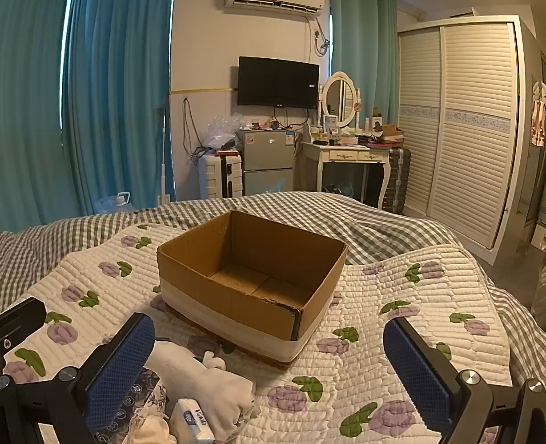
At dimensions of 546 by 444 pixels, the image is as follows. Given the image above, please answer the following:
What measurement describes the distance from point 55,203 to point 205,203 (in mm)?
1525

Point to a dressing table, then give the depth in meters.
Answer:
[353,157], 2.186 meters

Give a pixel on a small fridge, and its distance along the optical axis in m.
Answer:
[266,161], 2.031 m

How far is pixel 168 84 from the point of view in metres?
1.92

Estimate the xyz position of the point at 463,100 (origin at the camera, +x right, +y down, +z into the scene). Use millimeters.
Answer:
(1613, -1052, 1745)

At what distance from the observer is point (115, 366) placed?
7.0 cm

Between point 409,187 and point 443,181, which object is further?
point 409,187

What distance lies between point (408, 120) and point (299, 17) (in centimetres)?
148.3

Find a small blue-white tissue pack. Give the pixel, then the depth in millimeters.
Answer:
[193,425], 172 millimeters

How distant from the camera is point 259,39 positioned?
1.98 meters

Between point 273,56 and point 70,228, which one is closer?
point 70,228

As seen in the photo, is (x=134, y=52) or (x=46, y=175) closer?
(x=46, y=175)

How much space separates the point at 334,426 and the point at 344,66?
2.71m

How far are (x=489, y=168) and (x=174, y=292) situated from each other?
2.32 meters

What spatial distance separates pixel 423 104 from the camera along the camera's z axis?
2.20 m

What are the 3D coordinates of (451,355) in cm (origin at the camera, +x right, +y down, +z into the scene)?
(20.8, 15.1, 24.1)

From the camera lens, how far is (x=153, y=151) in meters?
2.09

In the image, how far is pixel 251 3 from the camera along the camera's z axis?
5.765 feet

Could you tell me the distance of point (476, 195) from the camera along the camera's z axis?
1813 mm

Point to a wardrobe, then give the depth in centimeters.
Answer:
(462,130), 183.8 centimeters

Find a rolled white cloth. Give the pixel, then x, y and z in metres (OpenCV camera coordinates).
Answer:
[200, 383], at (-0.069, 0.152, 0.221)

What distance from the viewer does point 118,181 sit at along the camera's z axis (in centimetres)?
203.8
